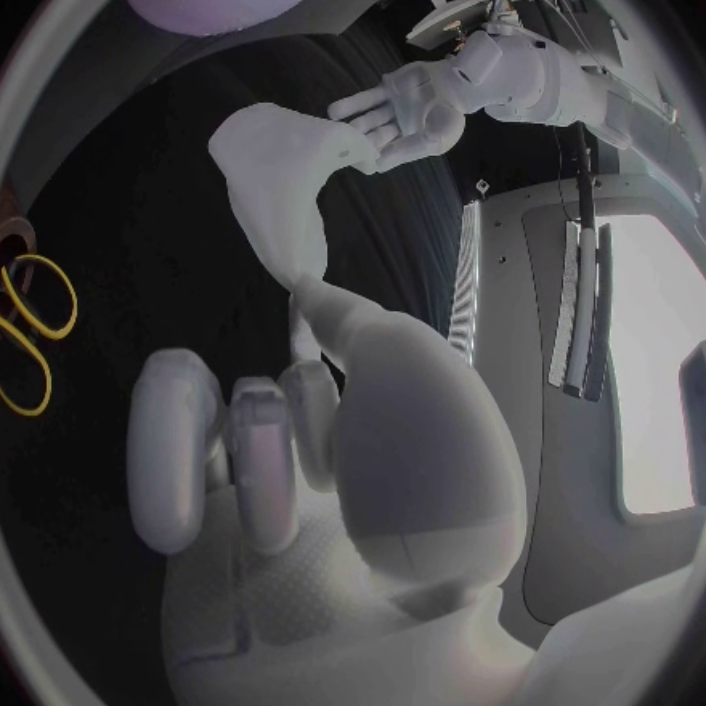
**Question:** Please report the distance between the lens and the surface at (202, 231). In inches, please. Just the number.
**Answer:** 17.5

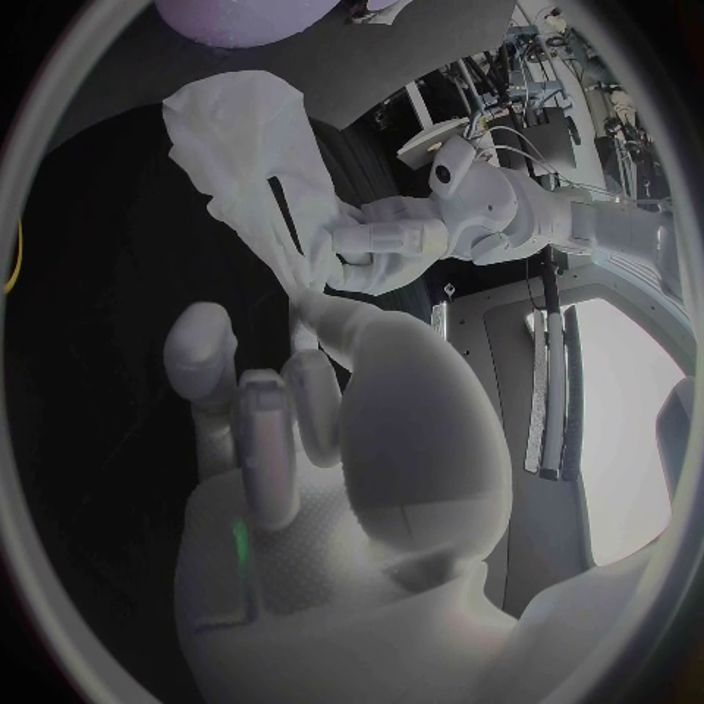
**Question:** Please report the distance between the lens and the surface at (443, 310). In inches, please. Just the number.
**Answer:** 104.3

